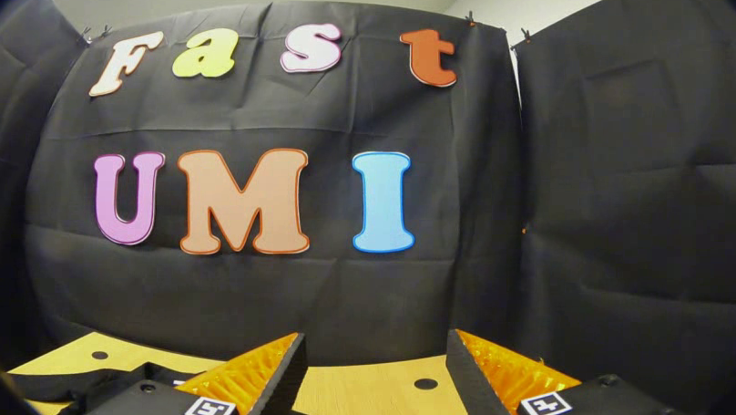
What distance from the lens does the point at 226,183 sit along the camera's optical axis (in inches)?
29.05

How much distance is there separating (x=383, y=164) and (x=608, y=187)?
0.667 meters

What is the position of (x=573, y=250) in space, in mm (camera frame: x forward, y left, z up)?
(749, -623, -135)

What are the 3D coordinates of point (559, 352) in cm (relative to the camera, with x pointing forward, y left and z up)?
(70.2, -61.3, -50.7)

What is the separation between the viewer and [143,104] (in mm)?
713

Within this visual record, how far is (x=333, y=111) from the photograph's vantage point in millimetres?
846

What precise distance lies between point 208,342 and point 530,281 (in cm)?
104.4

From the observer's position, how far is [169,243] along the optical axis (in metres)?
0.678

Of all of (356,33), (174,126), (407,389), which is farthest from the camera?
(356,33)

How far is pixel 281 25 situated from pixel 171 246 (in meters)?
0.899

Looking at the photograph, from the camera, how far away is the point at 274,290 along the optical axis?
2.429 feet

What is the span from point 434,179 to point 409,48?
1.849 ft

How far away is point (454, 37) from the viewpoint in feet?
3.314

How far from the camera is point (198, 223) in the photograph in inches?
27.71

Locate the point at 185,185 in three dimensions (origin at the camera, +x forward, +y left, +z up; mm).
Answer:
(710, 495, 76)

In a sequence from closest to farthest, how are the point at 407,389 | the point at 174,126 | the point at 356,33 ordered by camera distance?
1. the point at 407,389
2. the point at 174,126
3. the point at 356,33

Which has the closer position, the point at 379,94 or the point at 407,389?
the point at 407,389

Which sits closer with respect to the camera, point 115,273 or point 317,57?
point 115,273

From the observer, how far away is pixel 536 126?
92.2cm

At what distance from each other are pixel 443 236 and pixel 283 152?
1.698ft

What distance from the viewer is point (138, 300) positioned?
622mm

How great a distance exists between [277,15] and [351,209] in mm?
871

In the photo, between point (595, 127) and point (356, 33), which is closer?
point (595, 127)
